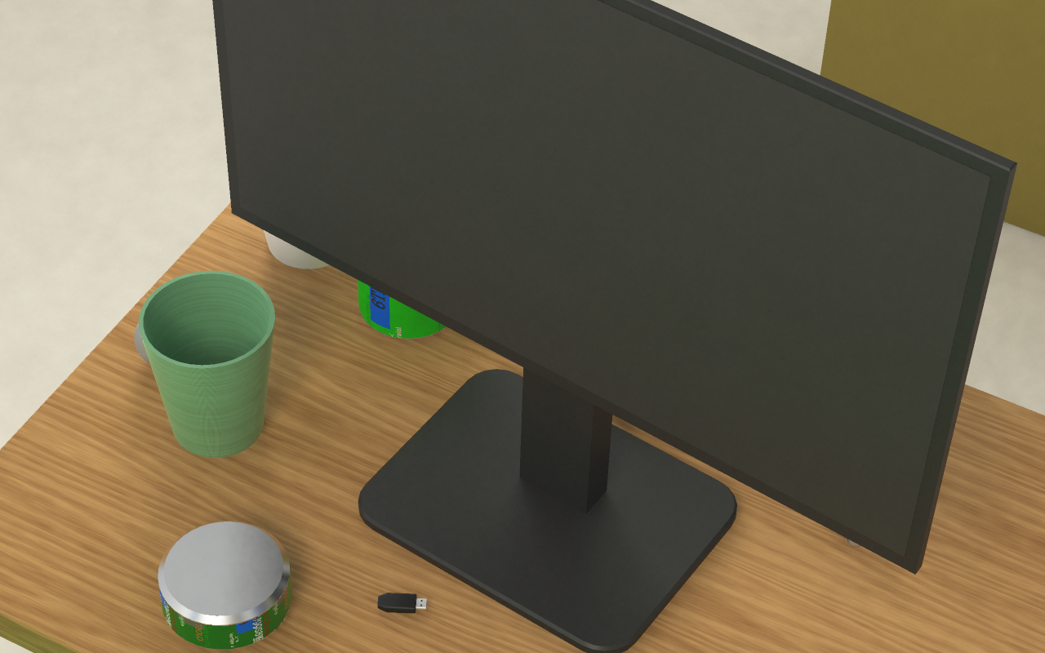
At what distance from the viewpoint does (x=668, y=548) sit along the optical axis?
61.74 inches

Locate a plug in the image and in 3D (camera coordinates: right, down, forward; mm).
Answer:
(401, 602), at (-79, 181, 1536)

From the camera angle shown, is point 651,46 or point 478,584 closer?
point 651,46

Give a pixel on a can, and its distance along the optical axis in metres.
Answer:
(224,585), 1.507 metres

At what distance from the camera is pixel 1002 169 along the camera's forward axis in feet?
3.836

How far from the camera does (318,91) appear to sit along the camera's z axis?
1.462 m

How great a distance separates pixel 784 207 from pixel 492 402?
0.428m

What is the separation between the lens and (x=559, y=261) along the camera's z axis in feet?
4.667

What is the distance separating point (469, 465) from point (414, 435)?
0.156 feet

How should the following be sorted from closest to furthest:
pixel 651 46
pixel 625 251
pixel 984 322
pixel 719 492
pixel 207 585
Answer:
pixel 651 46 < pixel 625 251 < pixel 207 585 < pixel 719 492 < pixel 984 322

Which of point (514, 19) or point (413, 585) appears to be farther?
point (413, 585)

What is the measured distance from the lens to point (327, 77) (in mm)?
1449

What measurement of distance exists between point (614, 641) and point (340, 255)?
0.311 metres

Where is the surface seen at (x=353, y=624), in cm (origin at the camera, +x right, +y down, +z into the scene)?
(-11.0, 19.4, 153.1)

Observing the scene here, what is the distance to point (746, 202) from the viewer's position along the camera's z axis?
50.92 inches

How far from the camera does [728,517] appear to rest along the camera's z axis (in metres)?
1.588

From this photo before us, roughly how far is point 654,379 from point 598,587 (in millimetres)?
179

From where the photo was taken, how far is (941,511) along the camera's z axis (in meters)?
1.609

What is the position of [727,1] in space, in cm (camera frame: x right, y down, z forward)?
(29.6, -46.9, 338.5)
